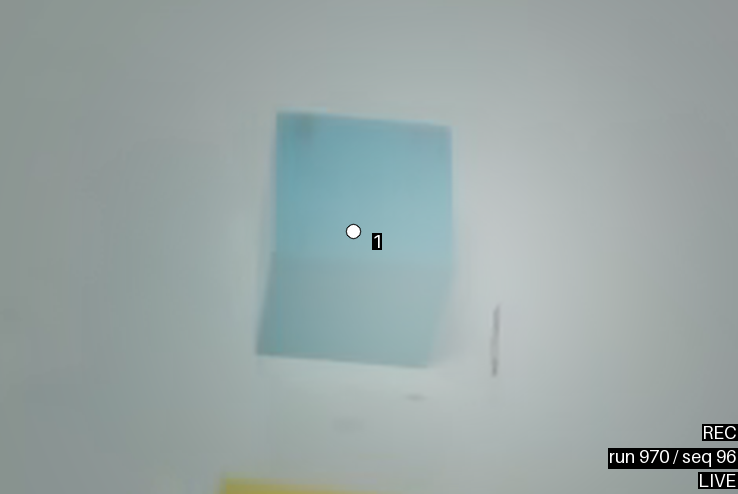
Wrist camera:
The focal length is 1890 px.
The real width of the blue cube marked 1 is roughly 0.041 metres.
